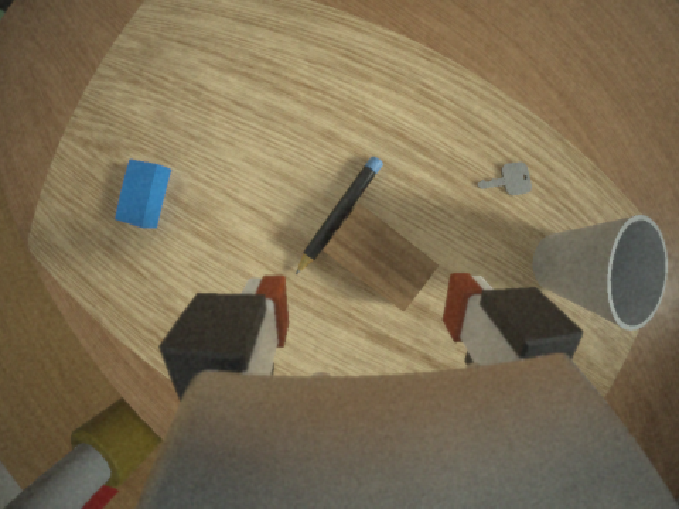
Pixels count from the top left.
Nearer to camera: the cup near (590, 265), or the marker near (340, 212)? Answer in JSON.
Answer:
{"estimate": "cup"}
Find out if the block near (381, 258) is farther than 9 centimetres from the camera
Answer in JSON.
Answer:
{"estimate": true}
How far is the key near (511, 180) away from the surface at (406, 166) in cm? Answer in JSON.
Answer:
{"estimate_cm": 9.0}
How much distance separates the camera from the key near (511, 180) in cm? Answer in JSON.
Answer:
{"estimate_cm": 22.6}
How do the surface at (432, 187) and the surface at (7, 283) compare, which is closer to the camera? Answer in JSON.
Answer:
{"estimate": "surface at (432, 187)"}
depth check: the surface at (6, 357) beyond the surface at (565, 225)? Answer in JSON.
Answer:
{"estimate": true}
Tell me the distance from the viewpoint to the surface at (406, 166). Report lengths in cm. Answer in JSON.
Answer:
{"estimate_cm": 23.2}
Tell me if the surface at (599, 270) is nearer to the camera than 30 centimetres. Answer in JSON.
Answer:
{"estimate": true}
